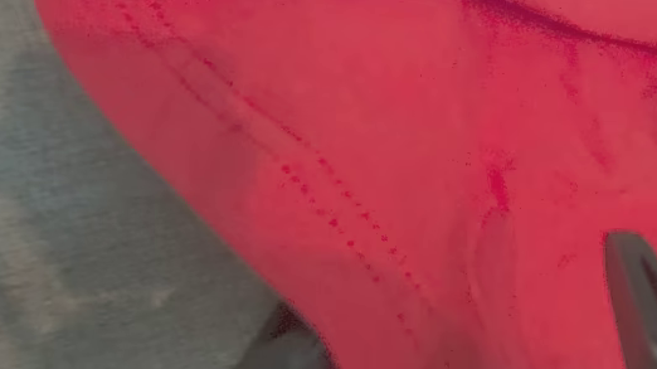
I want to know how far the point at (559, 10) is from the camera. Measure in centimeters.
Roughly 14.7 cm
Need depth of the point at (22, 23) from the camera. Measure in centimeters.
Roughly 14.2 cm
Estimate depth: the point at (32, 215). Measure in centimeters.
Roughly 14.5 cm
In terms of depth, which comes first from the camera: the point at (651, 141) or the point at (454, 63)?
The point at (454, 63)
